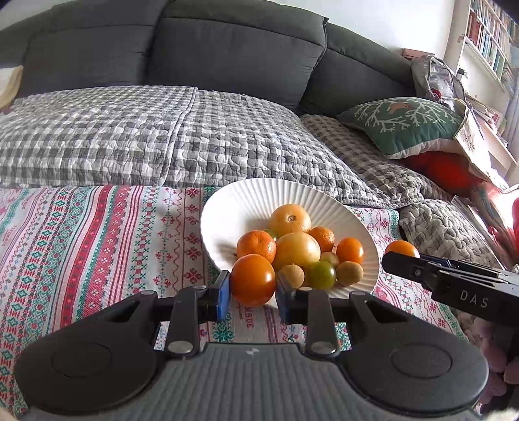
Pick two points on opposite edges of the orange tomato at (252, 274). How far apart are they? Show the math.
Actual span ≈ 3.3 cm
Endpoints: (252, 254), (252, 306)
Span in the image = 306 − 254 = 52 px
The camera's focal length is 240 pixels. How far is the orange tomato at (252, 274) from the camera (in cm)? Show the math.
Depth = focal length × actual span / span in the image = 240 × 3.3 / 52 = 15.2 cm
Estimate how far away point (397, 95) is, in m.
0.764
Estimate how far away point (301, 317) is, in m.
0.098
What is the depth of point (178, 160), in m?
0.331
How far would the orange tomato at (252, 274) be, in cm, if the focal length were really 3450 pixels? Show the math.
Depth = focal length × actual span / span in the image = 3450 × 3.3 / 52 = 218.9 cm
